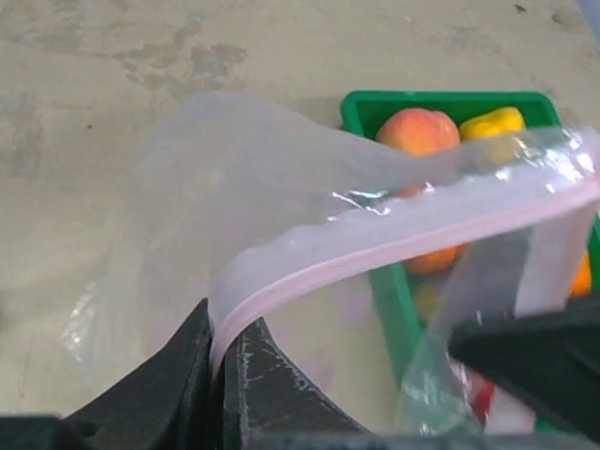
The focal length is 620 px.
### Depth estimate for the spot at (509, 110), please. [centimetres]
Close to 61.2 centimeters.

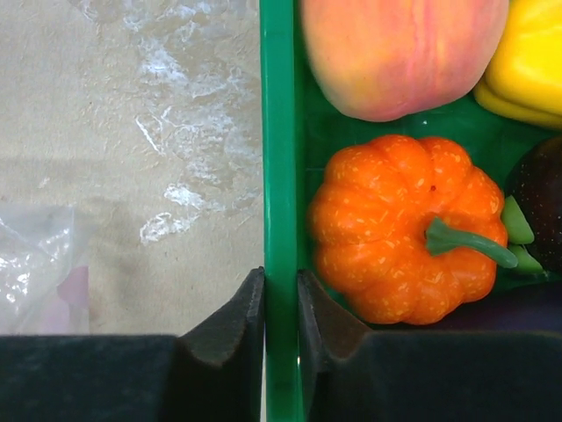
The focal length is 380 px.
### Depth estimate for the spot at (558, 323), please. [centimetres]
Close to 14.1 centimeters.

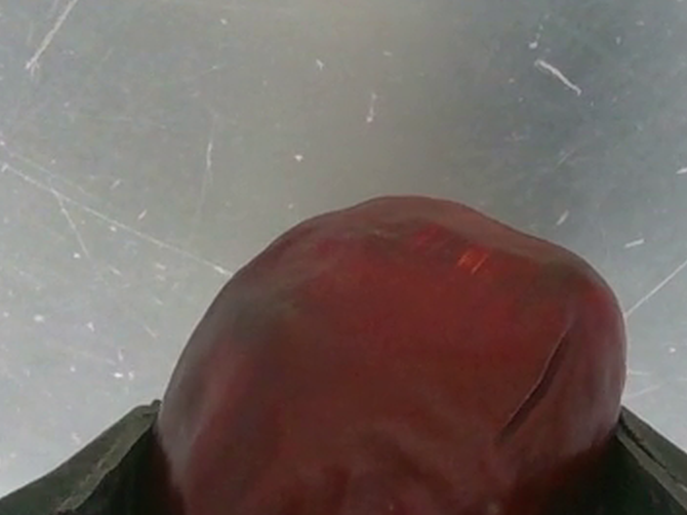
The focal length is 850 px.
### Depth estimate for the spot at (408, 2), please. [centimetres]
Close to 12.7 centimeters.

